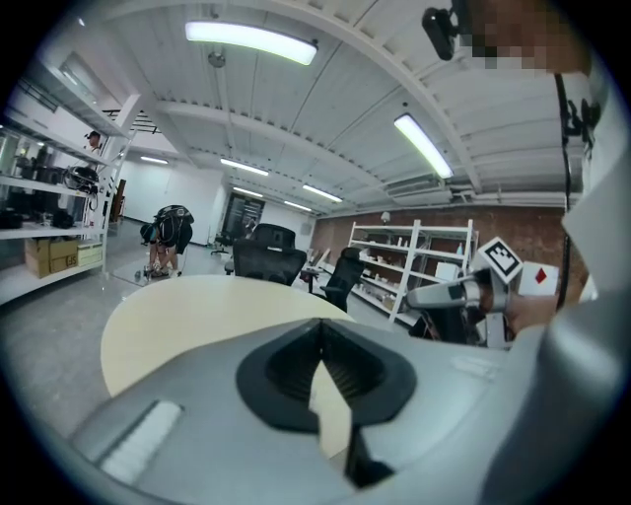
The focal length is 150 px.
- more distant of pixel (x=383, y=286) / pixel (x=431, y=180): Pixel (x=383, y=286)
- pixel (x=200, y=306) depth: 1.5ft
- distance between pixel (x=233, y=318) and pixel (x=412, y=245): 9.2ft
